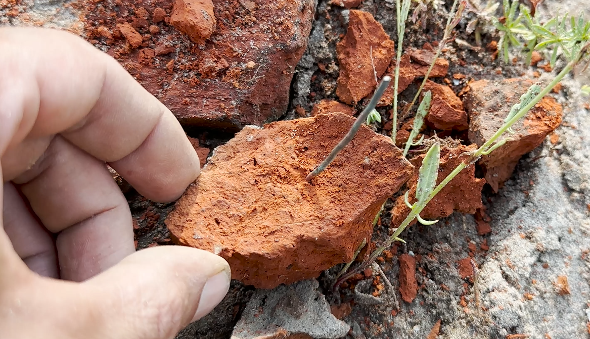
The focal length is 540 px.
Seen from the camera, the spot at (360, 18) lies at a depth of 21.8 cm.
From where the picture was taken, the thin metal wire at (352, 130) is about 15.0 cm away.
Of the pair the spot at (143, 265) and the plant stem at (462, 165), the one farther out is the plant stem at (462, 165).
